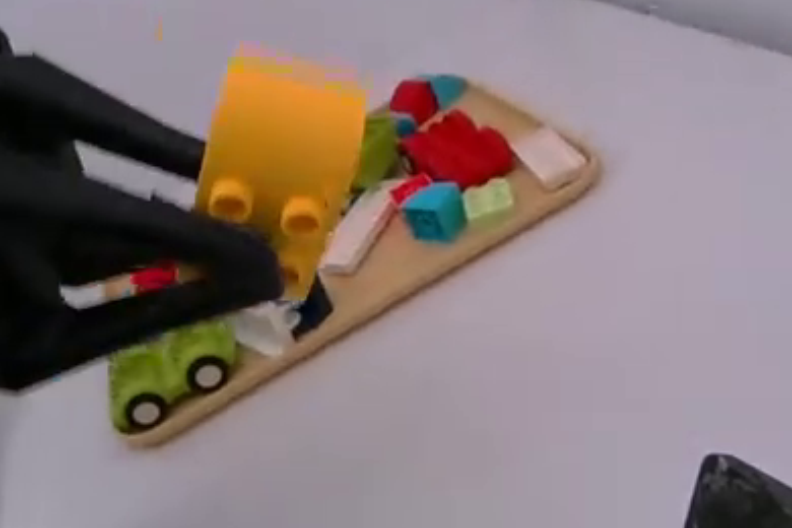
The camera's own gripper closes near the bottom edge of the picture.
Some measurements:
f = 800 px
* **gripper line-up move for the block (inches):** 0.1 to the left, then 0.4 up
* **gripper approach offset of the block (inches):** 3.5
